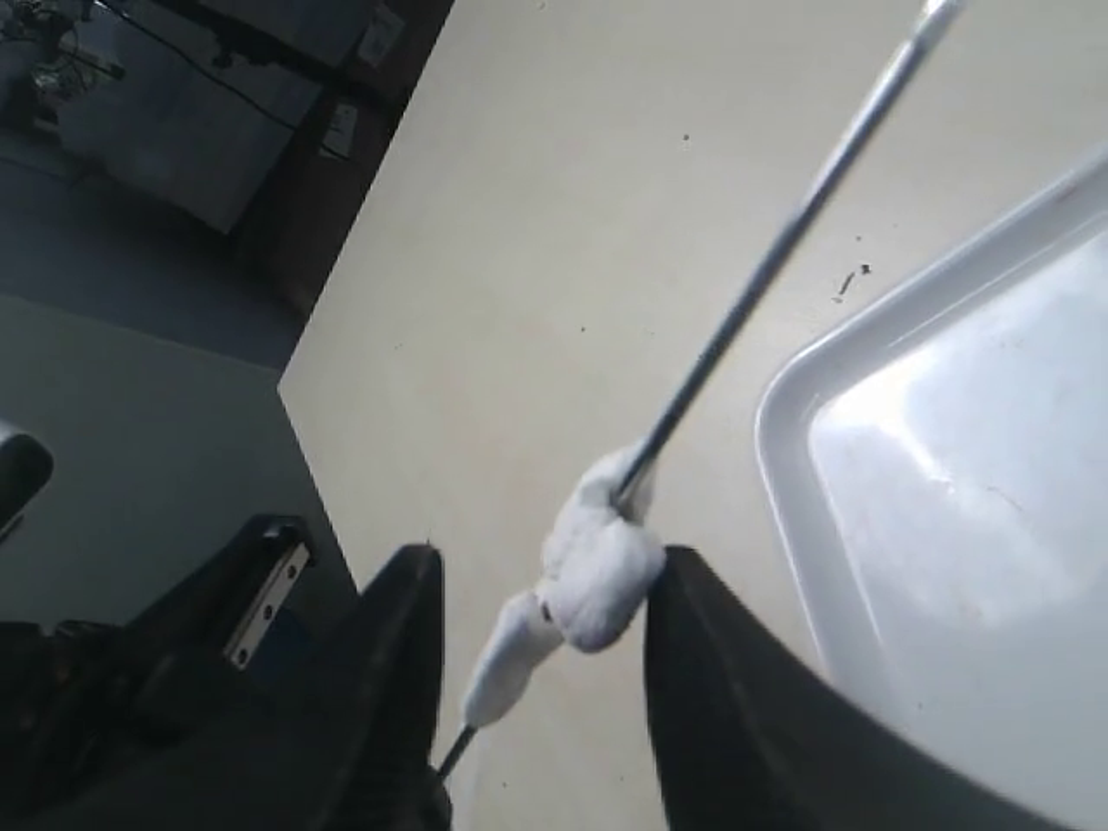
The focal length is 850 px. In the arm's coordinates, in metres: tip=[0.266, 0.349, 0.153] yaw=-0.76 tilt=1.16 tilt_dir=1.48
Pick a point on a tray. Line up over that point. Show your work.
Tray: at (932, 442)
Where the gripper would land: (1094, 690)
Error right in the picture ≈ -0.029 m
Error up in the picture ≈ 0.073 m
Picture right, in the arm's axes = (cos(yaw), sin(yaw)) = (cos(-0.76), sin(-0.76)) = (0.725, -0.689)
Picture up, in the arm's axes = (-sin(yaw), cos(yaw)) = (0.689, 0.725)
Move = error right · picture right + error up · picture up = -0.029 · (0.725, -0.689) + 0.073 · (0.689, 0.725) = (0.029, 0.073) m
Target = tip + move = (0.266, 0.349) + (0.029, 0.073) = (0.295, 0.422) m
Distance to move = √(0.029² + 0.073²) = 0.079 m
Lined up before the move (within 0.02 m)? 0.079 ≥ 0.02, so no
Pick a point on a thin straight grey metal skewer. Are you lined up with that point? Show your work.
Thin straight grey metal skewer: at (937, 26)
Where the gripper would land: (1094, 690)
Error right in the picture ≈ 0.001 m
Error up in the picture ≈ 0.218 m
Picture right, in the arm's axes = (cos(yaw), sin(yaw)) = (cos(-0.76), sin(-0.76)) = (0.725, -0.689)
Picture up, in the arm's axes = (-sin(yaw), cos(yaw)) = (0.689, 0.725)
Move = error right · picture right + error up · picture up = 0.001 · (0.725, -0.689) + 0.218 · (0.689, 0.725) = (0.151, 0.157) m
Target = tip + move = (0.266, 0.349) + (0.151, 0.157) = (0.417, 0.506) m
Distance to move = √(0.151² + 0.157²) = 0.218 m
Lined up (within 0.02 m)? 0.218 ≥ 0.02, so no
